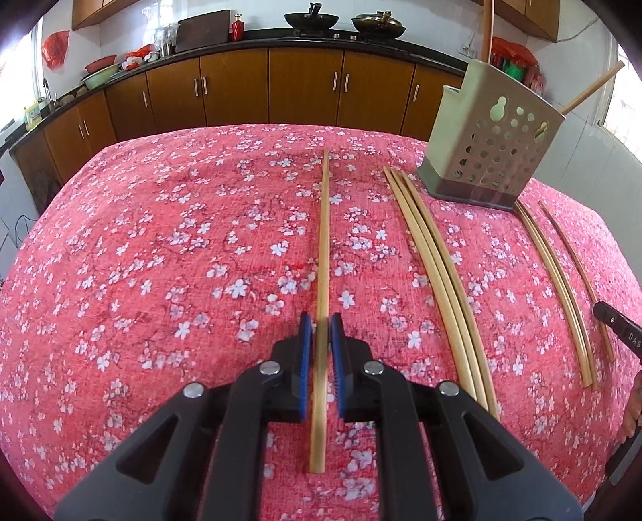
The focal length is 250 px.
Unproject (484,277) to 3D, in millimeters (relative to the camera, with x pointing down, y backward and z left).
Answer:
(12, -154, -122)

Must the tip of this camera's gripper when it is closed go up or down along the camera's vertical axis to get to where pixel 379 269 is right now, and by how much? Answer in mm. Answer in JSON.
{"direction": "up", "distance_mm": 30}

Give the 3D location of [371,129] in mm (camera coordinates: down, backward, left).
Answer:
(-743, -1220, -290)

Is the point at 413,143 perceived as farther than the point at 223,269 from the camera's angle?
Yes

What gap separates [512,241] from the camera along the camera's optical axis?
186mm

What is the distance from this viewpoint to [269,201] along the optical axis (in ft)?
0.601

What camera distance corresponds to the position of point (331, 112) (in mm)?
1145

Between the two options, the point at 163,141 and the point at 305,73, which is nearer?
the point at 163,141

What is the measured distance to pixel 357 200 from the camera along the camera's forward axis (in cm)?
19.4

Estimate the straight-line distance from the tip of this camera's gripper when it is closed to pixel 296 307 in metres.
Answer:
0.016

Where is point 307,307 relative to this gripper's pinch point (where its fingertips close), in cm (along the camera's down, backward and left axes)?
(-1.0, -0.2, 0.6)

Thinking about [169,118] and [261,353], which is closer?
[261,353]

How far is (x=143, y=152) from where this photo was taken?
24.0 centimetres

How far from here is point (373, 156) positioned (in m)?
0.244

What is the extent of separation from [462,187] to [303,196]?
0.505 ft

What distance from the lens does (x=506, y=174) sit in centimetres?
18.6

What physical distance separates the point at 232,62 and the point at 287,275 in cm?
132.1

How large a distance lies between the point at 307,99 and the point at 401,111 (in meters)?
0.515

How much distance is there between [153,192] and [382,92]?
4.184 feet

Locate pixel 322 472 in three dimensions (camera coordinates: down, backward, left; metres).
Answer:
(0.091, -0.077, -0.001)

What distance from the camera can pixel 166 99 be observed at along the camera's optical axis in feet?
3.218

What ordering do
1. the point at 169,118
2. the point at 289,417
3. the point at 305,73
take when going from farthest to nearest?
the point at 169,118 > the point at 305,73 > the point at 289,417

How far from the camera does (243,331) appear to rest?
0.392ft

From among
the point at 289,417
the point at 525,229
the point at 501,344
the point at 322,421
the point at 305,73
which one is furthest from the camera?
the point at 305,73

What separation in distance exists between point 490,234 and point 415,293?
11.7cm

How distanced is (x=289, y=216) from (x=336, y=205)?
38 millimetres

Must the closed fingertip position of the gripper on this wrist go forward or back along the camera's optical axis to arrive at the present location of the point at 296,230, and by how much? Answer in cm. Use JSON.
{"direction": "forward", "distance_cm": 3.7}
